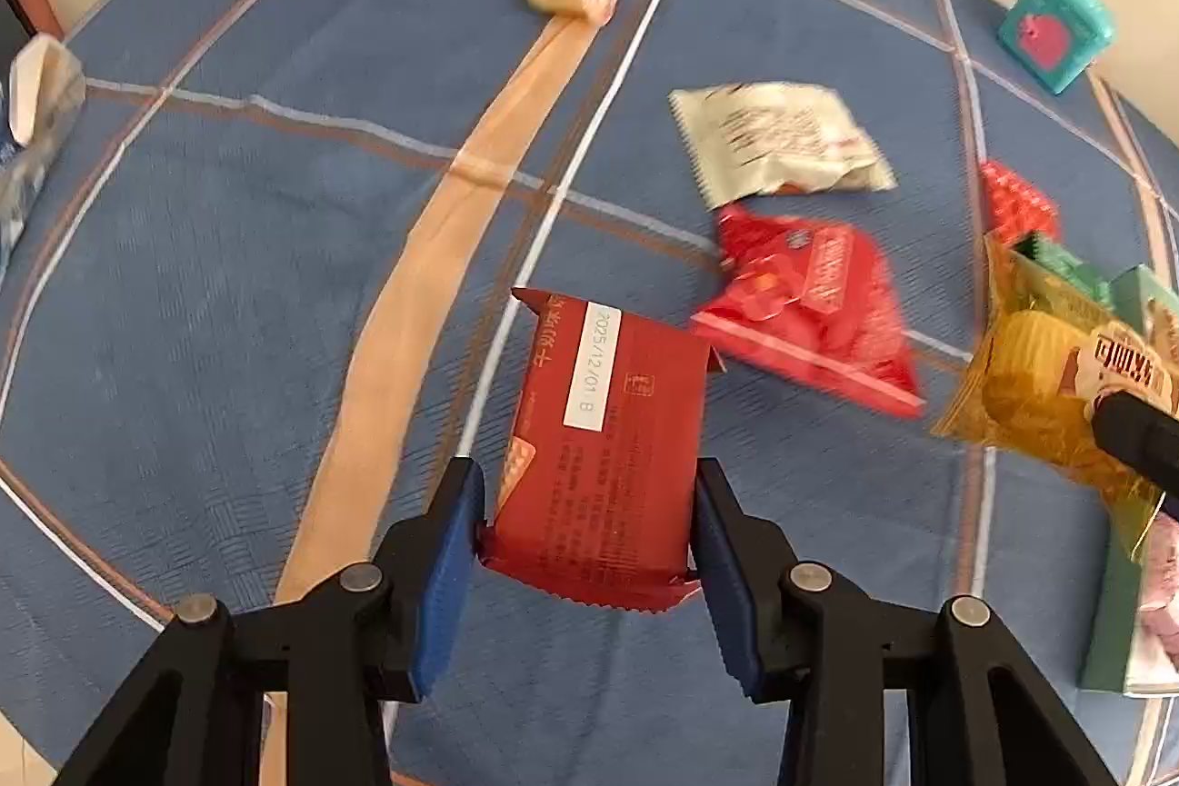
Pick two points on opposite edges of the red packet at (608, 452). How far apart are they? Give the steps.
True size ≈ 3.6 cm
Edges: (511, 440), (695, 464)
Apparent size = √((695 - 511)² + (464 - 440)²) = 186 px
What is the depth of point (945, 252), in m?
0.214
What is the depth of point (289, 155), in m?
0.207
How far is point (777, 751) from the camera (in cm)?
13.6
